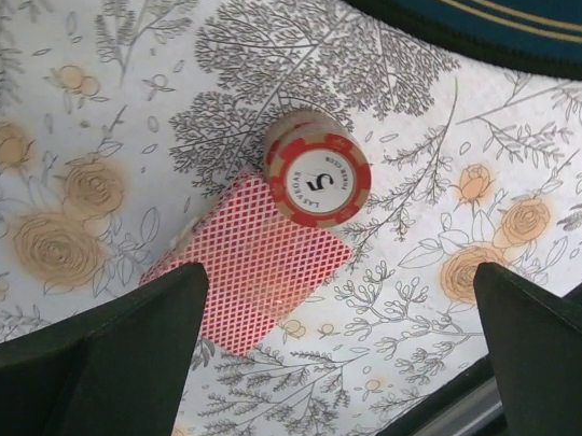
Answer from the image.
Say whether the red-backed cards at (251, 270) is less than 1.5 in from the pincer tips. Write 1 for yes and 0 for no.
0

